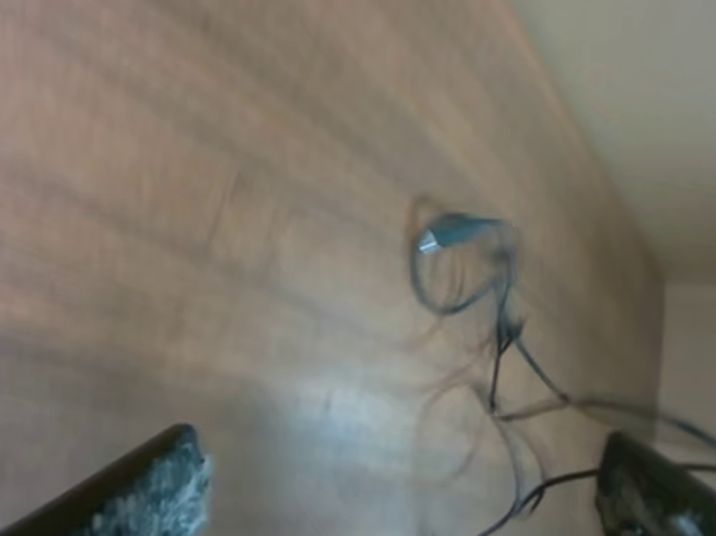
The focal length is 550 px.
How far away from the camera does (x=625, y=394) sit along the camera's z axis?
766mm

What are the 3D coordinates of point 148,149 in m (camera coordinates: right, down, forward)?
(-0.086, -0.049, 0.232)

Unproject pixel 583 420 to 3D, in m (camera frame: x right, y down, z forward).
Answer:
(0.266, 0.180, 0.628)

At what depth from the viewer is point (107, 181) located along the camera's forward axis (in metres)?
0.220

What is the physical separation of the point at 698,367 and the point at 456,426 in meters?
0.736

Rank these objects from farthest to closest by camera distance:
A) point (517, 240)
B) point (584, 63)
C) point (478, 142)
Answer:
point (584, 63) → point (517, 240) → point (478, 142)

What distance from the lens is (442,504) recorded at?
402 mm

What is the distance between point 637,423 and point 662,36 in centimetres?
58.5

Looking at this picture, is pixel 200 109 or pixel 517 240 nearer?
pixel 200 109

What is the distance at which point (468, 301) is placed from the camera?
1.400 feet

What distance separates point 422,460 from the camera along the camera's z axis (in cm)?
38.1

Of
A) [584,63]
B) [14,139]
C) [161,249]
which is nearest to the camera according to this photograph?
[14,139]

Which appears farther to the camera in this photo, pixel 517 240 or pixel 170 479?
pixel 517 240

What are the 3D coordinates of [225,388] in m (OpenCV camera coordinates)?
(-0.061, 0.056, 0.262)

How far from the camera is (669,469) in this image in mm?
73

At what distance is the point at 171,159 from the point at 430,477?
27.8 centimetres

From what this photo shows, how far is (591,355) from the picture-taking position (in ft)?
2.149

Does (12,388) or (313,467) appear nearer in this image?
(12,388)

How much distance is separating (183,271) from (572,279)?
480 millimetres

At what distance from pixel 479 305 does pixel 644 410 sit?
585mm

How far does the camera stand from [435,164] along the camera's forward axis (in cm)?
39.3

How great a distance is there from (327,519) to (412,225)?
0.619 ft

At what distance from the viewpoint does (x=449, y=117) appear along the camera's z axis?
0.407 m
